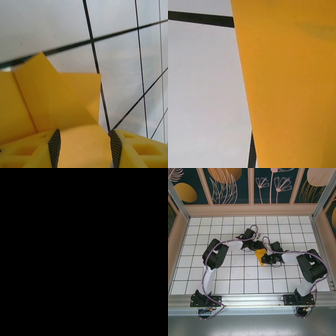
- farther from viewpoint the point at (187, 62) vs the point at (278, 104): The point at (187, 62).
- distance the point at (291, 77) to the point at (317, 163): 3 cm.
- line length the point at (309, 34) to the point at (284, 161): 4 cm.
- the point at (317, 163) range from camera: 8 cm.
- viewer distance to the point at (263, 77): 10 cm.
